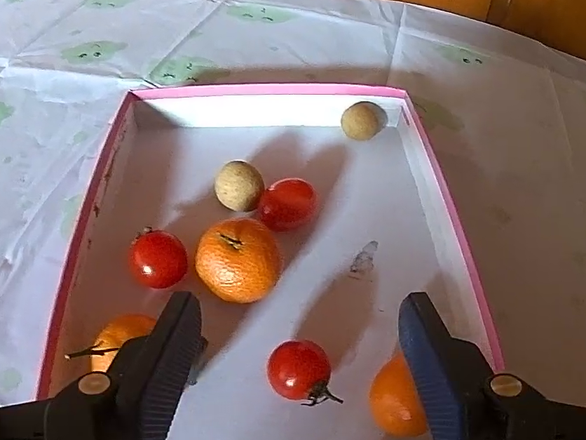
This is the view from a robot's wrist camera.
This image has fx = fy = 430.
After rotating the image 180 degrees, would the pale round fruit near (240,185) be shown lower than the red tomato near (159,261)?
yes

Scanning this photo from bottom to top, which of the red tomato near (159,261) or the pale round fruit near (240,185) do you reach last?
the pale round fruit

